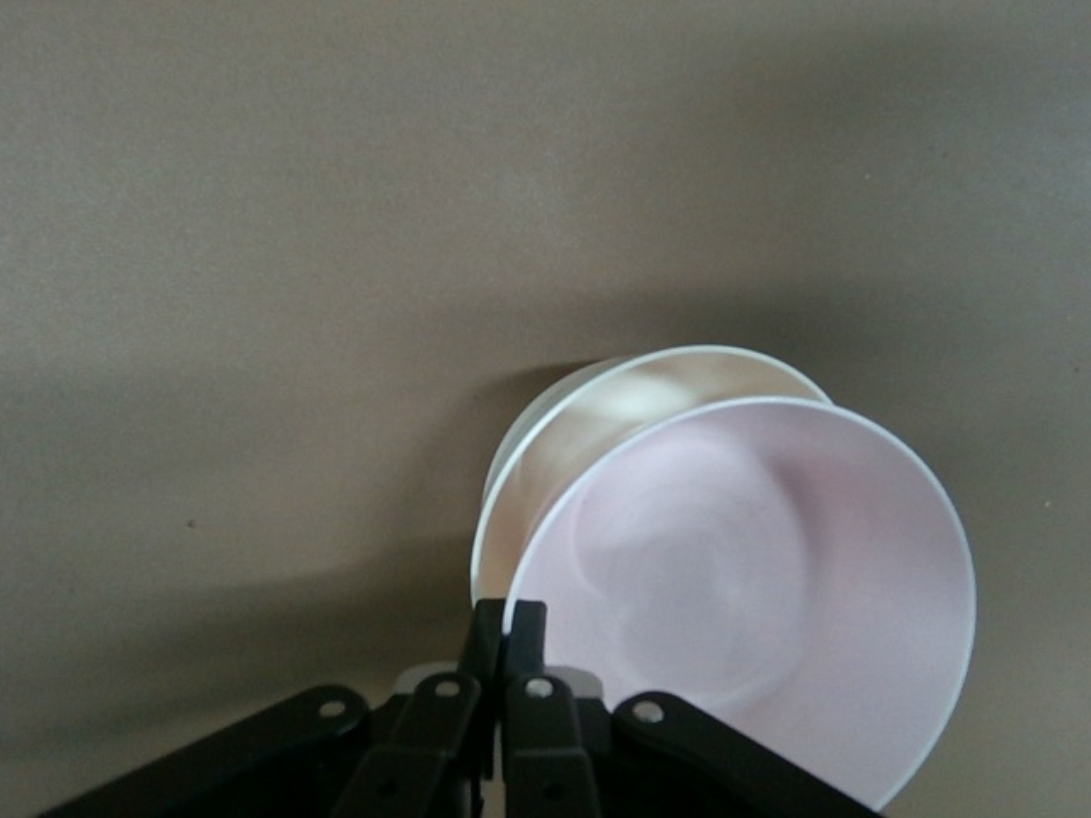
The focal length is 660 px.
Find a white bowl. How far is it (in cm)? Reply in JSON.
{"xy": [759, 561], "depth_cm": 18.9}
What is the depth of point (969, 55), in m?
0.23
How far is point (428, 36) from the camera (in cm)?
18.8
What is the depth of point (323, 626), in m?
0.21
